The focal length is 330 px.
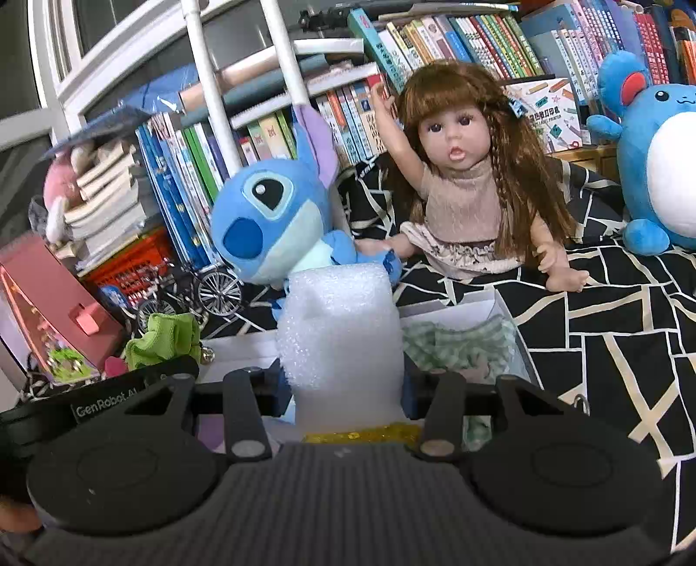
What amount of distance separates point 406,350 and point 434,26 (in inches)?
16.66

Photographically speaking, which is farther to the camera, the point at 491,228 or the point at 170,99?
the point at 170,99

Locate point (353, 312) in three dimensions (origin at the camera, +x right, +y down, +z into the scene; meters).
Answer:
(0.004, 0.013, 0.129)

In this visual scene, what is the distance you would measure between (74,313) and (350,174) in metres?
0.49

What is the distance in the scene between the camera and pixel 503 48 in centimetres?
33.2

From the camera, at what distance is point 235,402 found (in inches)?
3.14

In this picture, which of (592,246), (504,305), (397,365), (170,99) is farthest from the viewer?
(170,99)

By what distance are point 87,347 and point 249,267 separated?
13.28 inches

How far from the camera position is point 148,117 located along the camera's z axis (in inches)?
14.43

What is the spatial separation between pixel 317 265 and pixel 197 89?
1.034 feet

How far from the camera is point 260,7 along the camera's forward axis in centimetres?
48.0

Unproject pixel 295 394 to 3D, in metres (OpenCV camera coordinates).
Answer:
(-0.019, 0.045, 0.122)

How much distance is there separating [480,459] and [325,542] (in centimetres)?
3.5

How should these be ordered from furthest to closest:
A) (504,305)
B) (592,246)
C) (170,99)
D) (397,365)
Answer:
1. (170,99)
2. (592,246)
3. (504,305)
4. (397,365)

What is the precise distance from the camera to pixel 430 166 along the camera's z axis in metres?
0.31

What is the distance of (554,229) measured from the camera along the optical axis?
258mm

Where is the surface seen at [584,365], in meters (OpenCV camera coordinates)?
(0.174, 0.063, 0.181)

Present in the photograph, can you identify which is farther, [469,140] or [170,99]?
[170,99]

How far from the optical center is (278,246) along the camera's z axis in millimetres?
313

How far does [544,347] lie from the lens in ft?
0.70

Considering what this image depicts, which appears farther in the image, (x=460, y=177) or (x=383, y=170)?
(x=383, y=170)

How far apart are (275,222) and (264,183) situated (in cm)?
4.2

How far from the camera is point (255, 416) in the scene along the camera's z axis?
0.07 m
